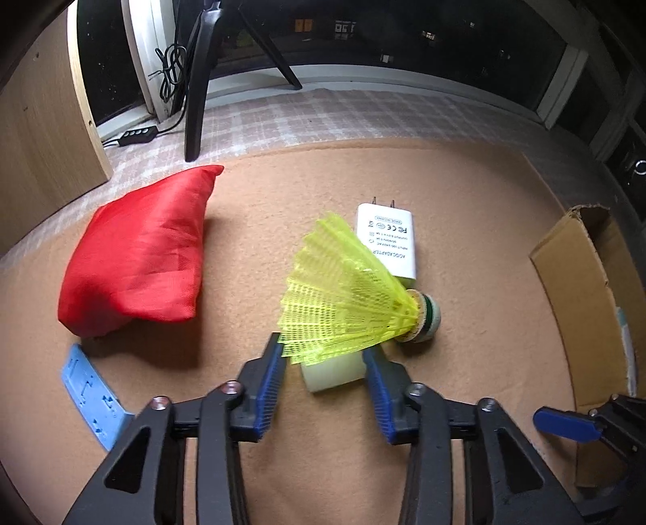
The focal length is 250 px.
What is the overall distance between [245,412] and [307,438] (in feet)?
0.171

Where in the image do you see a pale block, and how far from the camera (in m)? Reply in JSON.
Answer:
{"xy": [333, 373], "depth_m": 0.111}

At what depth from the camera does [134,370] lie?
0.353 ft

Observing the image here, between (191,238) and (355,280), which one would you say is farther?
(191,238)

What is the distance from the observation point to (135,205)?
10.8 centimetres

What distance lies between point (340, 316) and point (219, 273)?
8.9cm

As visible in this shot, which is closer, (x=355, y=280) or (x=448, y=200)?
(x=355, y=280)

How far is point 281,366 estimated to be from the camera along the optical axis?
3.97 inches

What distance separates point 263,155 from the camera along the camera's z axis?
19.0cm

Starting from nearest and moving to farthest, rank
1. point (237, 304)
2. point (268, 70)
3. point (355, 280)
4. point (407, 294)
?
point (355, 280) → point (407, 294) → point (237, 304) → point (268, 70)

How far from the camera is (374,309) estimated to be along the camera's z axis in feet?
0.301

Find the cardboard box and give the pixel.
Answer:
(573,290)

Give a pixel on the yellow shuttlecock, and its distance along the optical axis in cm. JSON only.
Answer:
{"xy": [343, 295], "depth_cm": 8.5}

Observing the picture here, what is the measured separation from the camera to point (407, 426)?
0.063m

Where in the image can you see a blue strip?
(95, 397)

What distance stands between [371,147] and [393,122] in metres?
0.076

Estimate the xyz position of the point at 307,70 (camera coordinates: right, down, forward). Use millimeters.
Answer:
(-24, -296, 270)

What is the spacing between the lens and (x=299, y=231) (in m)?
0.156

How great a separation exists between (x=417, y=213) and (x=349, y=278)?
0.379 feet

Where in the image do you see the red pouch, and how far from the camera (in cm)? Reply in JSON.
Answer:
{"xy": [141, 250], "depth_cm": 9.3}

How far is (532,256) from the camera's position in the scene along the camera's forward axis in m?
0.157

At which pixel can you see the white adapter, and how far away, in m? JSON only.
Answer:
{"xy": [390, 242], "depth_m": 0.130}

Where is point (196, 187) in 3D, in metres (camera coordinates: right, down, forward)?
(-0.071, -0.049, 0.119)
